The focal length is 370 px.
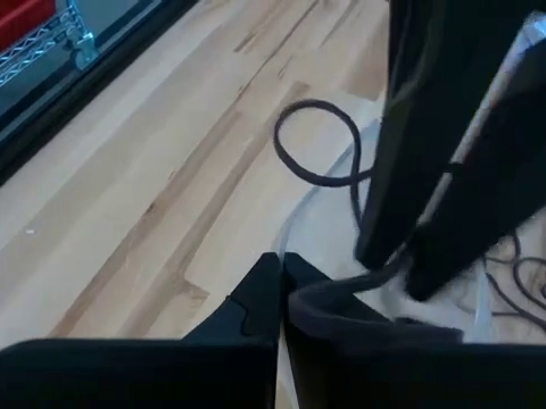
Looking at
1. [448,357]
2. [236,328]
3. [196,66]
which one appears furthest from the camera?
[196,66]

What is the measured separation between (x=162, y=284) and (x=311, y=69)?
0.278m

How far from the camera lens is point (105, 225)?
300 mm

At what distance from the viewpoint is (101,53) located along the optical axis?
15.68 inches

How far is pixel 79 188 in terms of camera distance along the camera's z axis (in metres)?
0.320

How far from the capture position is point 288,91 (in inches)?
15.27

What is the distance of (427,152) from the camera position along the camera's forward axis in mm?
73

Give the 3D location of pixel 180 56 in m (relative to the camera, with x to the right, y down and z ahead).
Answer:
(-0.109, -0.173, 0.422)

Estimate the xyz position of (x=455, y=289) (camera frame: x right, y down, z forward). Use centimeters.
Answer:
(13.0, 6.1, 27.2)

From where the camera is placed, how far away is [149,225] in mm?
300

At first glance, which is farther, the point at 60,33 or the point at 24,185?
the point at 60,33

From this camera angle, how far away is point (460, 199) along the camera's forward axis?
73 millimetres

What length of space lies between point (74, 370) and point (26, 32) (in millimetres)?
1642

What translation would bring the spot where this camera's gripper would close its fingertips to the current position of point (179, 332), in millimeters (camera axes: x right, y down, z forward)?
(-68, 70, 144)

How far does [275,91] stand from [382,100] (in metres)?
0.109

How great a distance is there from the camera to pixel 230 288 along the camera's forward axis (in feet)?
0.892

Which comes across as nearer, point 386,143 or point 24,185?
point 386,143

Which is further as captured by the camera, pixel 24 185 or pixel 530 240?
pixel 24 185

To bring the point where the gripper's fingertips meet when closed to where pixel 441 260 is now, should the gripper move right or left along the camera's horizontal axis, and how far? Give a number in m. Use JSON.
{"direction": "right", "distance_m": 0.031}

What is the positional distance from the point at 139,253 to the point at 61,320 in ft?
0.238

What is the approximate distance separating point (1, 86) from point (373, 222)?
1.621 m

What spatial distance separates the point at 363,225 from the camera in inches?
3.23

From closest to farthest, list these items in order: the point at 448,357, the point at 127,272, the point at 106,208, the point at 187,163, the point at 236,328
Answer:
the point at 448,357 < the point at 236,328 < the point at 127,272 < the point at 106,208 < the point at 187,163

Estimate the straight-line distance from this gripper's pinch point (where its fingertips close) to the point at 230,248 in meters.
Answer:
0.184

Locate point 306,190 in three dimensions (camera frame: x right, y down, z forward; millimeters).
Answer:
(28, -12, 319)

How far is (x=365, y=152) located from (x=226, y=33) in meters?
0.238

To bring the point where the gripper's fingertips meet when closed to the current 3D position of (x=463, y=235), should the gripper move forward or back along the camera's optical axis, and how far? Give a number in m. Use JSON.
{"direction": "back", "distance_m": 0.037}
